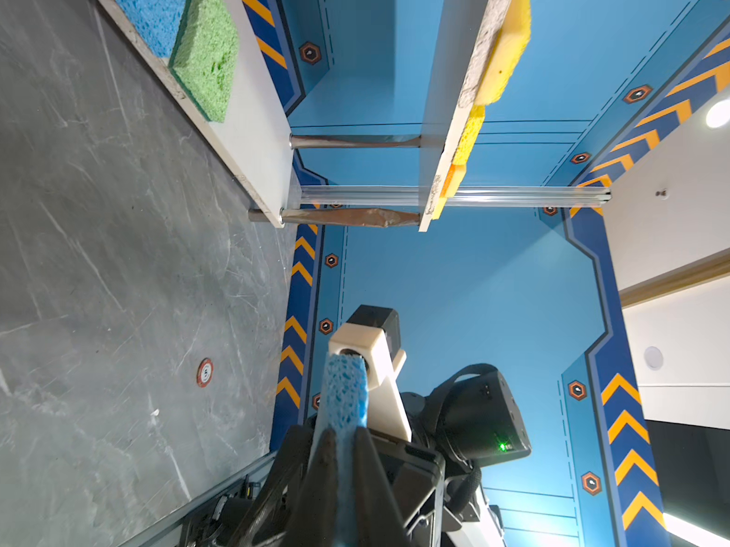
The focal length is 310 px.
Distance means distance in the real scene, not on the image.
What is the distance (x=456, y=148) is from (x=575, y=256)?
2.587 feet

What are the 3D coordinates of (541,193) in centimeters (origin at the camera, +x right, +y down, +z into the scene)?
(53.7, -23.0, 99.0)

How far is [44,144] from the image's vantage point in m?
0.227

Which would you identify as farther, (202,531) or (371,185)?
(371,185)

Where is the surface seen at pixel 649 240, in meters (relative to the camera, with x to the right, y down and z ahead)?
(1.821, -0.199, 2.132)

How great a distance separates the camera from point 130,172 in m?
0.311

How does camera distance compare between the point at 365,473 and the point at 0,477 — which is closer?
the point at 365,473

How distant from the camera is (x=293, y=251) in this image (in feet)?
3.023

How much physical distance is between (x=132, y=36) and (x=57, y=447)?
330mm

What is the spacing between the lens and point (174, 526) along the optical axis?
0.412 m

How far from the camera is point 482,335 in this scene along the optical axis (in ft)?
2.951

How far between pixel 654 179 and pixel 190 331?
8.979 feet

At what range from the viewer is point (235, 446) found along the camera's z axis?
1.920 feet

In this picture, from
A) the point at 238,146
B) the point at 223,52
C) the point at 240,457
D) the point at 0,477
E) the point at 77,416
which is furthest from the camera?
the point at 240,457

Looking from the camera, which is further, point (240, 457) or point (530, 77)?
point (530, 77)

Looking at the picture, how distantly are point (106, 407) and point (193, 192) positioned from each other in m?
0.262

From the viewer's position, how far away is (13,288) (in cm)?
21.2

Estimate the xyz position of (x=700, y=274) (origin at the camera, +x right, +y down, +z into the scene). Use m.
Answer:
(1.817, 0.001, 1.830)

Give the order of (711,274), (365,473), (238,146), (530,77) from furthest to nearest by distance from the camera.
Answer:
1. (711,274)
2. (530,77)
3. (238,146)
4. (365,473)

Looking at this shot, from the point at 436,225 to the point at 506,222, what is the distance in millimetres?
212

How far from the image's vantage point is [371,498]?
6.7 centimetres

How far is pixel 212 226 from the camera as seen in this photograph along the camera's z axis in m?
0.473

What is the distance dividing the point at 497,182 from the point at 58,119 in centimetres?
99.9
